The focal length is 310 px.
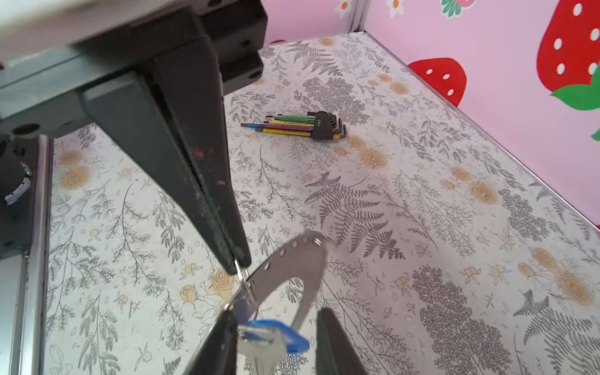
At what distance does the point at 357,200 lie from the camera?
1.559ft

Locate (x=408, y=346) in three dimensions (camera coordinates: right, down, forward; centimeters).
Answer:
(11.3, 15.6, 36.9)

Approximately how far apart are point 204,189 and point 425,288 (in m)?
0.369

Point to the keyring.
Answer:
[296,265]

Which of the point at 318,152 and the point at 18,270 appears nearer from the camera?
the point at 18,270

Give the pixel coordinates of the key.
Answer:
(277, 338)

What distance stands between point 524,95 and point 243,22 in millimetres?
610

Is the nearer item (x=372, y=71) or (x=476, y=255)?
(x=476, y=255)

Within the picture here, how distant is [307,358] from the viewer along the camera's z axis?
34.5 centimetres

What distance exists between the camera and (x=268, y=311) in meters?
0.365

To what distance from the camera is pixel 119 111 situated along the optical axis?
3.72 inches

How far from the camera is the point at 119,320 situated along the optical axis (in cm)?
33.5

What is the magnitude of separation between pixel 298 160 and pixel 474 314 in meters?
0.289

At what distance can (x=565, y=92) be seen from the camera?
0.515m

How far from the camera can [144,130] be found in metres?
0.098

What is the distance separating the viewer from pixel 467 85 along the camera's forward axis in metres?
0.646

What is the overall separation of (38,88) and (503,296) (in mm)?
489

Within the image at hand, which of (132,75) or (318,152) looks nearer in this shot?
(132,75)

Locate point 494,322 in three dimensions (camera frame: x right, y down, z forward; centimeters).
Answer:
(22.1, 14.2, 40.1)
